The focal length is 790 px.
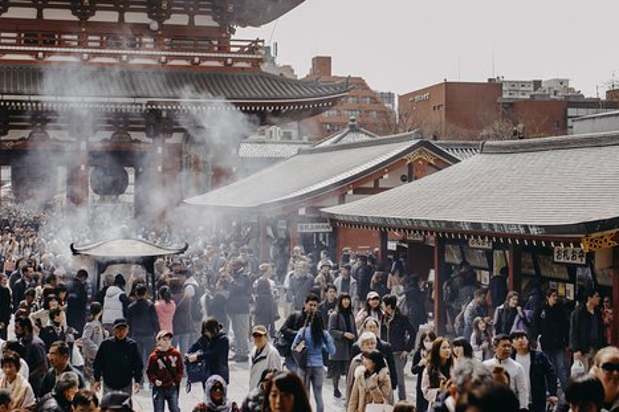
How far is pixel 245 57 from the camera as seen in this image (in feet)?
84.9

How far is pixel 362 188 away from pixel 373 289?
6.06 meters

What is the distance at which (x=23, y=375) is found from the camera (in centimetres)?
685

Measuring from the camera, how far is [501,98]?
63.0 meters

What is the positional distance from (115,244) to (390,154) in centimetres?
924

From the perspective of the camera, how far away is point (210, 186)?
2595cm

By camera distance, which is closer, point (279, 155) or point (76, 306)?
point (76, 306)

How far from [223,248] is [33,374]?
1388cm

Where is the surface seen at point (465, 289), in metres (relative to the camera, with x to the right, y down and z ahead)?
(2.79, 1.49, 14.05)

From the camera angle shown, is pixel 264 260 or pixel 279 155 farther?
pixel 279 155

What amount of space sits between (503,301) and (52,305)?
7.53m

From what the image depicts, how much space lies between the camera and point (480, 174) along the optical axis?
16791 mm

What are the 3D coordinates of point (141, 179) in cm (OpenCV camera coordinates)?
(-547, -86, 2559)

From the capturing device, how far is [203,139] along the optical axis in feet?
83.8

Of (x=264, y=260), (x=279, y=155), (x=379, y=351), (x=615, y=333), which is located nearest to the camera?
(x=379, y=351)

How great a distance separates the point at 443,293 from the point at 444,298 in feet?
0.34

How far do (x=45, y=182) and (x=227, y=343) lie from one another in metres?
18.8

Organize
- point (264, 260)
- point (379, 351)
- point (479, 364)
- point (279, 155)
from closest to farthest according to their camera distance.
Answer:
point (479, 364) < point (379, 351) < point (264, 260) < point (279, 155)

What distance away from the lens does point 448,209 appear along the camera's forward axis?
45.3ft

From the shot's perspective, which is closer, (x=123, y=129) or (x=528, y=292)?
(x=528, y=292)

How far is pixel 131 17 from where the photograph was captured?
2567cm

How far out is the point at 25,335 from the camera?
25.7 ft

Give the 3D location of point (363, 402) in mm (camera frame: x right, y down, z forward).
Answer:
(487, 1750, 7088)
